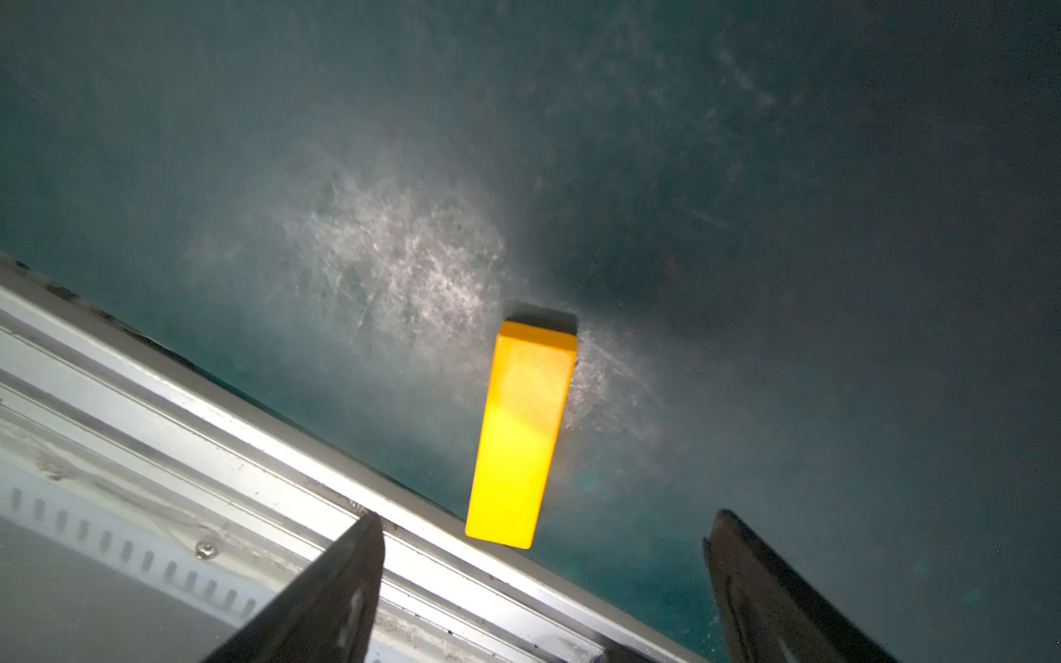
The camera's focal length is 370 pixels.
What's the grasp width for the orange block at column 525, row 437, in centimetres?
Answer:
approx. 3.0 cm
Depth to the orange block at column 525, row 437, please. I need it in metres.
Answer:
approx. 0.146 m
